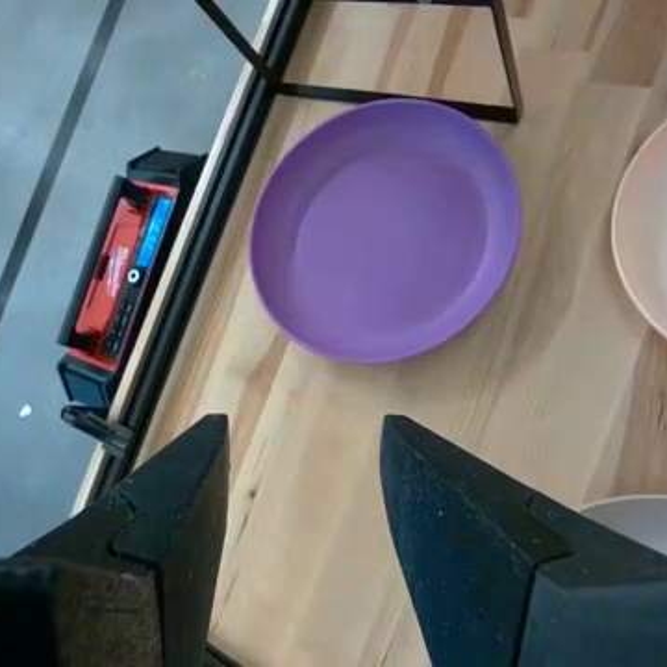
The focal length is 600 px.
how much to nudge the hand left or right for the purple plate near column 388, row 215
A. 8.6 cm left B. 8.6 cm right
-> B
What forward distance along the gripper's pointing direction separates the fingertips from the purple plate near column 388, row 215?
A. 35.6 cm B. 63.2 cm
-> A
